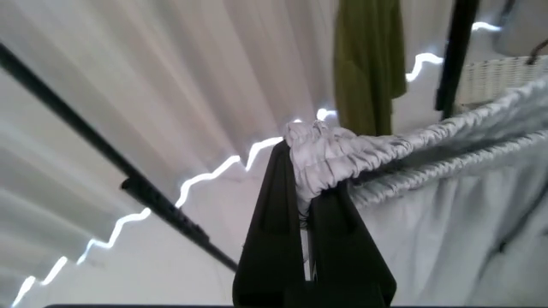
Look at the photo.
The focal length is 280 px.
From the camera, how far is the point at (x=305, y=25), in inches? Just the number.
43.9
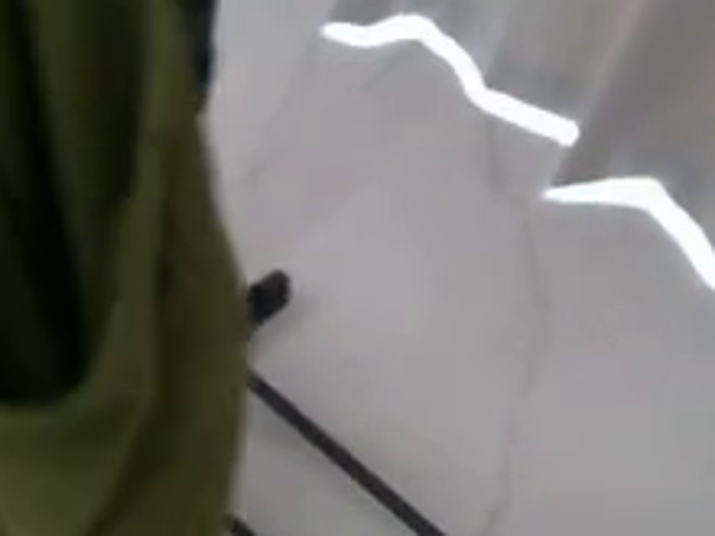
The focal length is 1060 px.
From the camera, how far is the point at (x=372, y=206), in inches? Just the number.
53.6
